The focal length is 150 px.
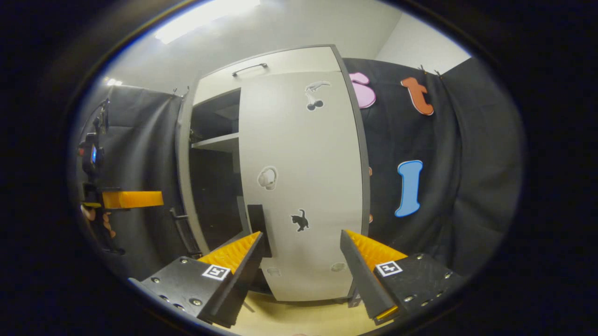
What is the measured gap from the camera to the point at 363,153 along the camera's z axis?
27.4 cm

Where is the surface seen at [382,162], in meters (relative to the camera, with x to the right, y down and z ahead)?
(0.353, -0.043, 0.580)

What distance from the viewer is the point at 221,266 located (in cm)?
7.6

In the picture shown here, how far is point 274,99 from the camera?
28.2 centimetres

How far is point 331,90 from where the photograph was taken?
10.96 inches

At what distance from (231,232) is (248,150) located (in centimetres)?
50.8

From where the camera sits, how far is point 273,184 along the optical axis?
0.919ft

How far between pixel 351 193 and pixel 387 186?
429mm

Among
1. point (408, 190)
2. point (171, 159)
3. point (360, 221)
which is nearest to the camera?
point (360, 221)

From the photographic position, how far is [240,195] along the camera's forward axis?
0.679 metres

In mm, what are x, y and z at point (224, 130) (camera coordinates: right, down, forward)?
(-345, -214, 606)

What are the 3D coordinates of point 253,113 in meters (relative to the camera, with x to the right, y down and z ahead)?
(-0.097, -0.139, 0.284)

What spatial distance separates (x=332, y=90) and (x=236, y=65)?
37.6 cm

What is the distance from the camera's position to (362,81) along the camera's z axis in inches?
21.78

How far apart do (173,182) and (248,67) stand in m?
0.456

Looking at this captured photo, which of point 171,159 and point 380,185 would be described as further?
point 380,185

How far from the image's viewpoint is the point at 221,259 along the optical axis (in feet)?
0.280

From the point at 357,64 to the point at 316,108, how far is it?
622 mm

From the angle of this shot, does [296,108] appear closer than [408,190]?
Yes

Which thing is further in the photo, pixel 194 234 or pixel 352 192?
pixel 194 234

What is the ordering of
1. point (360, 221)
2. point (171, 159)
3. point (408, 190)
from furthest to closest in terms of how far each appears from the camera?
point (408, 190) → point (171, 159) → point (360, 221)

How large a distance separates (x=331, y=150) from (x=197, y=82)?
60.0cm

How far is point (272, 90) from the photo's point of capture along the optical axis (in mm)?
282
